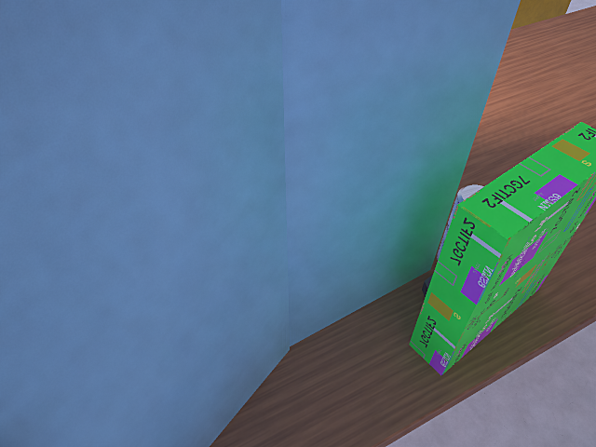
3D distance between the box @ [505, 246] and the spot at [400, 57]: 182 mm
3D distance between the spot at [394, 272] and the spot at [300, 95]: 352 mm
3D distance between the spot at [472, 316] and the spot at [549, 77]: 823 mm
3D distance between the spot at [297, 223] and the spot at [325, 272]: 108 mm
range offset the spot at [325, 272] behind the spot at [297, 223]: 87 mm
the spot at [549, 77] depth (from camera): 1075 mm
